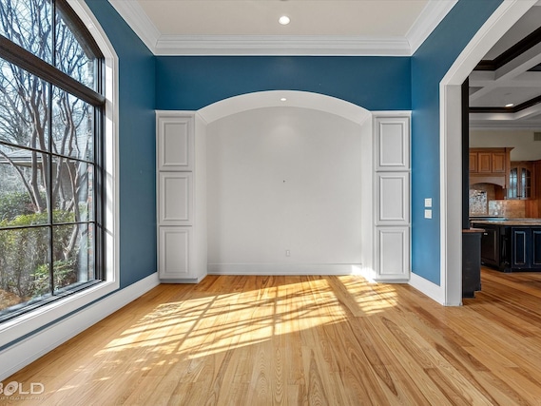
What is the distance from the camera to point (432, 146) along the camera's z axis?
3.93 m

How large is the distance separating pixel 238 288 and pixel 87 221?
210 centimetres

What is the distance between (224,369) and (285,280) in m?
2.80

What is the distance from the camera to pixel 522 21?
3735mm

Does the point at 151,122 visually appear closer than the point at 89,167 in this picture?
No

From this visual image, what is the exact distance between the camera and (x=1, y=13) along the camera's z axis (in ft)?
7.52

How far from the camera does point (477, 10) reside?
2.98 m

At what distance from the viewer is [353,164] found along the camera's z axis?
5.43m

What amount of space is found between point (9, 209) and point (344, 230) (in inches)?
172

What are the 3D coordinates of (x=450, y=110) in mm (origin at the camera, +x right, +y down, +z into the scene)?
(2014, -1033, 3569)

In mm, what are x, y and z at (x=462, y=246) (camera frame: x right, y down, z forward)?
(2317, 528, 3836)

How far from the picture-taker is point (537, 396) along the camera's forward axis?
187cm

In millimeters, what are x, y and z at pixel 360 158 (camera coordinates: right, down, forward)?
(1519, -750, 5408)

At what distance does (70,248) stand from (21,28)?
1.81 metres

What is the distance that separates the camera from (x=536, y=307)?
11.5ft

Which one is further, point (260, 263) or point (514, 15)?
point (260, 263)

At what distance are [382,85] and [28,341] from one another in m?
4.90

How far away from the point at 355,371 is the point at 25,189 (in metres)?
2.74

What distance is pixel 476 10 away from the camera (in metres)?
2.99

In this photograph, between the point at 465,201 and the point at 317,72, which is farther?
the point at 317,72

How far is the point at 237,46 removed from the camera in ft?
15.3

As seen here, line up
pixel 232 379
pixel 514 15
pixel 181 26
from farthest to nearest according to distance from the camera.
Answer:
pixel 181 26
pixel 514 15
pixel 232 379

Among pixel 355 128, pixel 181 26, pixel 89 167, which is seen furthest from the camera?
pixel 355 128
